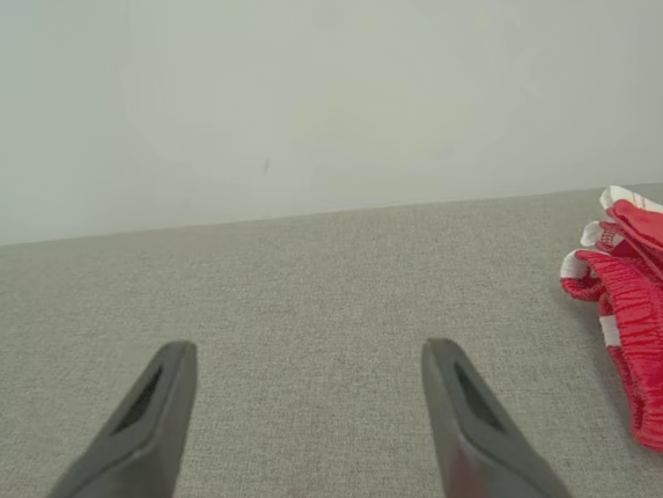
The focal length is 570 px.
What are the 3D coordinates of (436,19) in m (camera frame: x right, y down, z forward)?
(0.090, -0.197, 0.508)

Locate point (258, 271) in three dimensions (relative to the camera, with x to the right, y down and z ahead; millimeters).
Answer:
(-48, 15, 373)

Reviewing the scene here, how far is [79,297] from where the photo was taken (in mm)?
374

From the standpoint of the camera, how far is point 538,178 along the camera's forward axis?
0.570 meters

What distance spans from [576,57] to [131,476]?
541mm

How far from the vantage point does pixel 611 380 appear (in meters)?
0.252

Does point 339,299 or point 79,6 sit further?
point 79,6

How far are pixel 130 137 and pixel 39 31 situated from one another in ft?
0.388

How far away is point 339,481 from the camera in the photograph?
0.223m

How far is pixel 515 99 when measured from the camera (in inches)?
21.09

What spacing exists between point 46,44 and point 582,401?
53.6cm

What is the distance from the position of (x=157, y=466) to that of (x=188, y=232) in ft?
1.281

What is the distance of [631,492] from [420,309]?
13.8 centimetres

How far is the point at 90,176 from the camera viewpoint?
59.5 cm

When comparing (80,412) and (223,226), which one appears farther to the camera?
(223,226)

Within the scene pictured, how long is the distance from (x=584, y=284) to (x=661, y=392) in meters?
0.090

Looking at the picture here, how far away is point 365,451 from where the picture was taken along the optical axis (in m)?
0.233

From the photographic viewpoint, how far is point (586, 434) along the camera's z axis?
0.229m

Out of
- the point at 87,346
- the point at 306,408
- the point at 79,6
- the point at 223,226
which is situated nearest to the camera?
the point at 306,408

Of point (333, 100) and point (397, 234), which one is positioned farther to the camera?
point (333, 100)

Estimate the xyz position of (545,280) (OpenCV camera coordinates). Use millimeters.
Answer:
(122, 19, 326)

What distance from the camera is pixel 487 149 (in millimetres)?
559

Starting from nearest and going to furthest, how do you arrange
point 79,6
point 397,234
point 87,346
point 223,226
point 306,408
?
point 306,408 < point 87,346 < point 397,234 < point 223,226 < point 79,6
